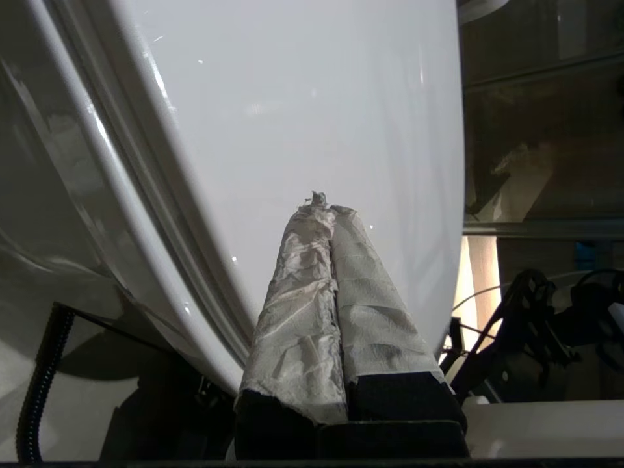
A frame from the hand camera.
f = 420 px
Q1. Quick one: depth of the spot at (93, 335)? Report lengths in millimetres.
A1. 605 mm

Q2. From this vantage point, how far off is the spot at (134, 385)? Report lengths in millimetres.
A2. 634 mm

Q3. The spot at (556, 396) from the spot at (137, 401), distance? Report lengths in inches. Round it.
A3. 24 in

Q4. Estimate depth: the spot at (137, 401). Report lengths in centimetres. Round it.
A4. 63 cm

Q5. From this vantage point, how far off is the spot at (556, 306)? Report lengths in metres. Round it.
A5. 0.65 m

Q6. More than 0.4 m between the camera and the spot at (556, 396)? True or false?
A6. true

